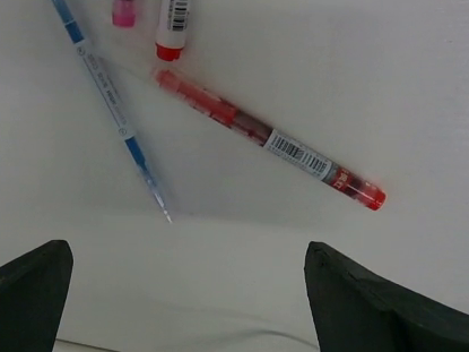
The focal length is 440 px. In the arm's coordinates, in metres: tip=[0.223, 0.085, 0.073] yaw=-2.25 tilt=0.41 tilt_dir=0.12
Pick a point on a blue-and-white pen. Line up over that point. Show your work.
Blue-and-white pen: pixel (83, 49)
Spot straight below the gripper: (236, 149)
Gap right in the image ≈ -0.069 m
Gap up in the image ≈ 0.044 m
Image right, in the arm's axes = (cos(yaw), sin(yaw)) = (cos(-2.25), sin(-2.25)) = (-0.628, -0.778)
Image up, in the arm's axes = (-sin(yaw), cos(yaw)) = (0.778, -0.628)
Move = gap right * image right + gap up * image up = -0.069 * (-0.628, -0.778) + 0.044 * (0.778, -0.628) = (0.078, 0.026) m
Target = tip + move = (0.223, 0.085) + (0.078, 0.026) = (0.301, 0.111) m
Length of the move = sqrt(0.078^2 + 0.026^2) = 0.082 m
Lined up before the move (within 0.02 m)? 0.082 >= 0.02, so no
